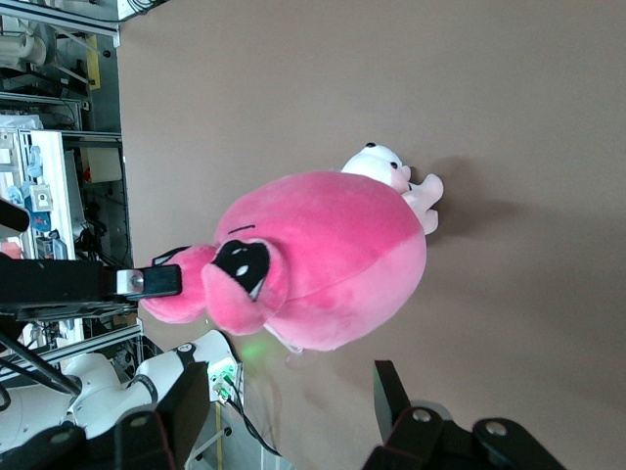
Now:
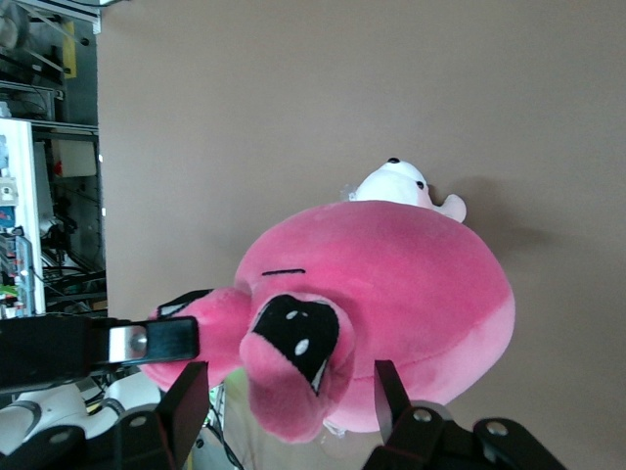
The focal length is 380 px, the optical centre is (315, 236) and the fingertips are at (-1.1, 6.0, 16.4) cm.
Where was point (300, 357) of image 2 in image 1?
[241, 276]
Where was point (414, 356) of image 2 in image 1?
[334, 280]
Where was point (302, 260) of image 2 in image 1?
[253, 218]
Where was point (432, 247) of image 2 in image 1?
[350, 200]
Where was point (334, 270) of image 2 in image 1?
[274, 223]
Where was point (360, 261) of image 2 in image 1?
[293, 214]
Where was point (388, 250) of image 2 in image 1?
[314, 204]
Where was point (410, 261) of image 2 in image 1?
[330, 211]
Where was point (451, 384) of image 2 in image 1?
[369, 300]
